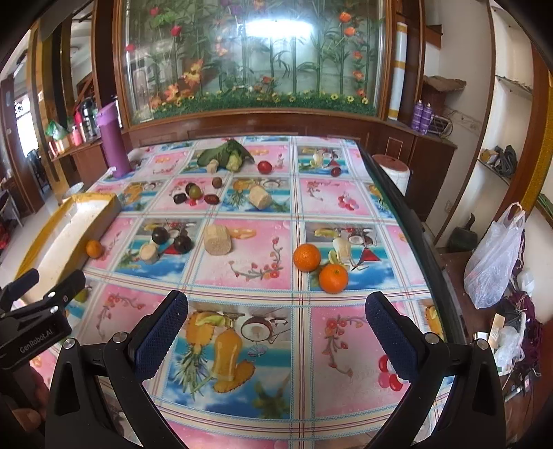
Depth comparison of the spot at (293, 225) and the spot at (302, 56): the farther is the spot at (302, 56).
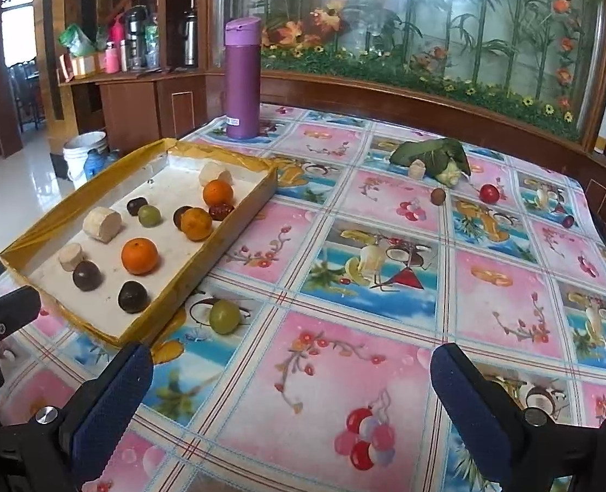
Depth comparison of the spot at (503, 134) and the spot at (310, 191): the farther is the spot at (503, 134).
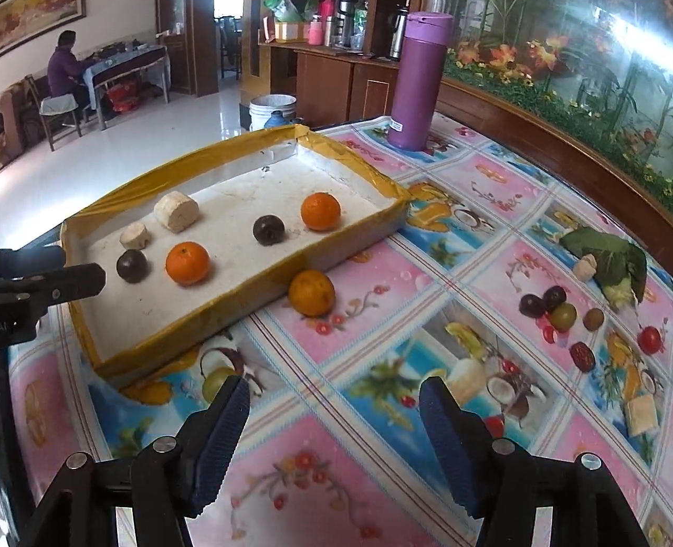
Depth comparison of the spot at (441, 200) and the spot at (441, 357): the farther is the spot at (441, 200).
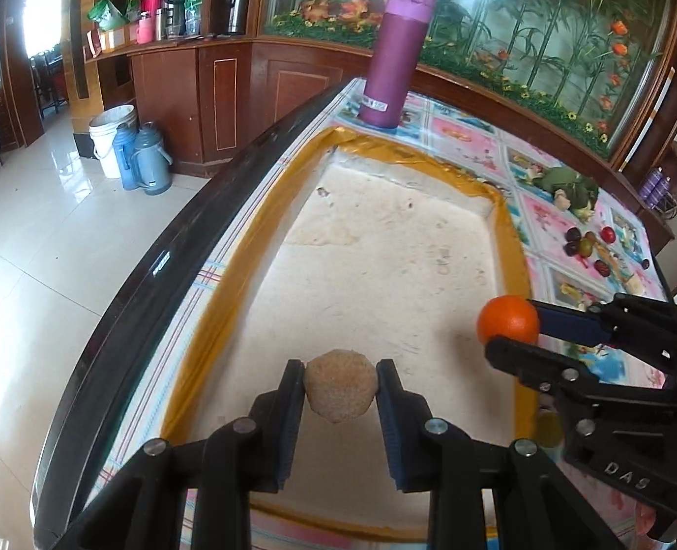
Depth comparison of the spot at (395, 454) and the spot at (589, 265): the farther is the spot at (589, 265).
